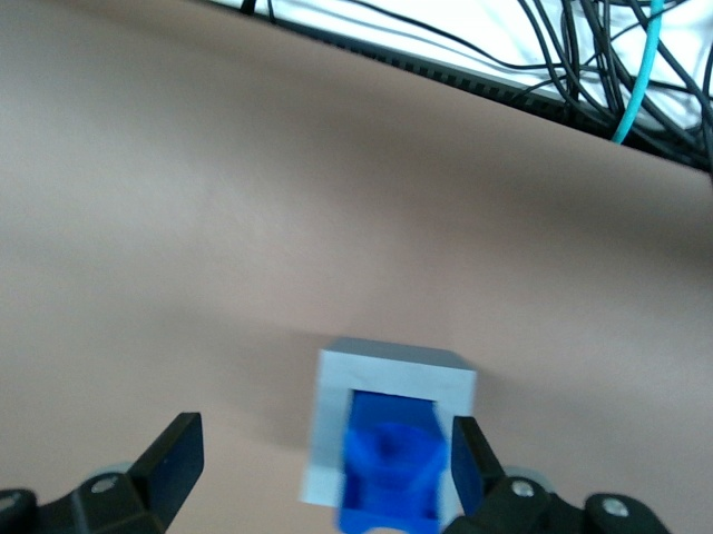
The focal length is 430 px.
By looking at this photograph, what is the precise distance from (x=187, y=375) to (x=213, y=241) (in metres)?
0.107

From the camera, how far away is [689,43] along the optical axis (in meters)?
0.325

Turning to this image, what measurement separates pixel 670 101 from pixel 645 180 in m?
0.068

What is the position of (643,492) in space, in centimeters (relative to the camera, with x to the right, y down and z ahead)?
(21.1, 16.8, 31.8)

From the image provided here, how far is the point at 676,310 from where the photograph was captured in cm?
32.2

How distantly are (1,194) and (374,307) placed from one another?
0.319 m

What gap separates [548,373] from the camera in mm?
324

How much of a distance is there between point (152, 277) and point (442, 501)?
266 millimetres

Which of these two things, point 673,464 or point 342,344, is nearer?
point 342,344

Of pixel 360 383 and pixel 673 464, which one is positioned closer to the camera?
pixel 360 383

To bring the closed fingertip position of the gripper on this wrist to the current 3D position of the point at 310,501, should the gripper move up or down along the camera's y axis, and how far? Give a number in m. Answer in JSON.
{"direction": "down", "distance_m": 0.084}

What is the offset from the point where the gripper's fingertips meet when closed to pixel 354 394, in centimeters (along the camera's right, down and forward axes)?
(0.6, 2.0, 9.4)

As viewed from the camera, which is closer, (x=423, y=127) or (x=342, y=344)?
(x=342, y=344)

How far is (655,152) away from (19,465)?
1.870 feet

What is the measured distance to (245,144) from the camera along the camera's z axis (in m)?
0.341

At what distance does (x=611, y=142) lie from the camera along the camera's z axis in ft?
1.077

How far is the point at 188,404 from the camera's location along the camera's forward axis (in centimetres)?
33.6

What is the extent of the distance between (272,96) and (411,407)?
0.849 feet

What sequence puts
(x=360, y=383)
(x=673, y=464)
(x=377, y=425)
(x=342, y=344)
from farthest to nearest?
(x=673, y=464), (x=342, y=344), (x=360, y=383), (x=377, y=425)

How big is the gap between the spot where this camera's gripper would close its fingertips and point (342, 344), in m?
0.138

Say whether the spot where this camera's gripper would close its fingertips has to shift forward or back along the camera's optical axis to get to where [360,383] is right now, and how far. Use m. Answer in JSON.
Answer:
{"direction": "forward", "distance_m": 0.093}

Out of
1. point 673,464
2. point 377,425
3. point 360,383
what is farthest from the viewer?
point 673,464

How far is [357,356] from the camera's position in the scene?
24.9 cm

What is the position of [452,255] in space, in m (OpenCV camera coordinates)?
(0.070, -0.010, 0.331)

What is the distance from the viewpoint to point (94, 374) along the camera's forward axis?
1.115 ft

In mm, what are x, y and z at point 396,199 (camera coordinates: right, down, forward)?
(27, -53, 334)

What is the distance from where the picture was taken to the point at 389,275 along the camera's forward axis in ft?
1.091
